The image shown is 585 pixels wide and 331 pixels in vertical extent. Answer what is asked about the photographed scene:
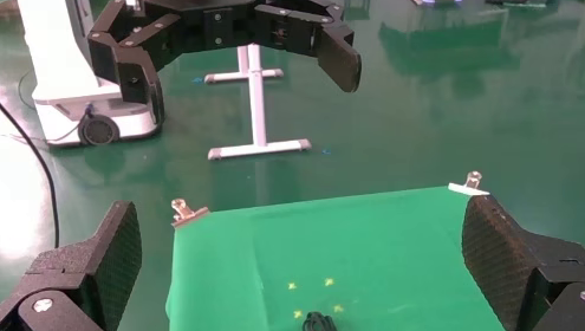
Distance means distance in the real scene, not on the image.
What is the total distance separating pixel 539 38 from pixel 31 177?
5.711ft

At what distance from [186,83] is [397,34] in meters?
0.85

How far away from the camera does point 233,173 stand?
1.11 meters

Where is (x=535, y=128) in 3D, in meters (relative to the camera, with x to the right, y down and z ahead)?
(0.593, -0.090, 1.288)

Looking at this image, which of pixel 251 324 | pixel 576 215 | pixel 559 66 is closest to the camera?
pixel 251 324

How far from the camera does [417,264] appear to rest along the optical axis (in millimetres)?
827

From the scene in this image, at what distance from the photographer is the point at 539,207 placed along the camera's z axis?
99.3 cm

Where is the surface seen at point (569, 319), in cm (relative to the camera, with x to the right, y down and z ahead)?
(5.0, 2.8, 9.5)

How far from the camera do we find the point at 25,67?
1.73 m

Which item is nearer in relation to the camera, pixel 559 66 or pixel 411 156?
pixel 411 156

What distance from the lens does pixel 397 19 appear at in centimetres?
214.7

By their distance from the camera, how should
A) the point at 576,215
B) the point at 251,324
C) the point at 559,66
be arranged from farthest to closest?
the point at 559,66
the point at 576,215
the point at 251,324

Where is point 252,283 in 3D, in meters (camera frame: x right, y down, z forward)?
(-0.063, 0.181, 0.787)

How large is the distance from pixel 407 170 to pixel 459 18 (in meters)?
1.28

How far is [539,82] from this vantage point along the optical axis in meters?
1.54

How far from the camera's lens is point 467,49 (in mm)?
1824

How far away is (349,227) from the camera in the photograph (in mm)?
908

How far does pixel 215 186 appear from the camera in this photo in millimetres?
1068

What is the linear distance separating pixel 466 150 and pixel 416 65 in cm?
56.8

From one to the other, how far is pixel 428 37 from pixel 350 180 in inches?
41.67

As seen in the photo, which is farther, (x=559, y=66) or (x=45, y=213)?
(x=559, y=66)

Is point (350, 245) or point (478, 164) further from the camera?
point (478, 164)

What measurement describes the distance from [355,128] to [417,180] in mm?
272
